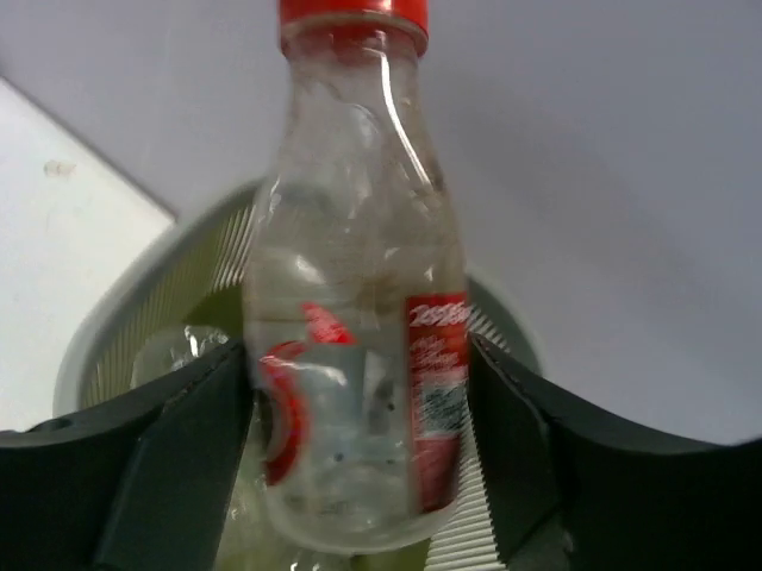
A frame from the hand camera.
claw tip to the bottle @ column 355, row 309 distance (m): 0.028
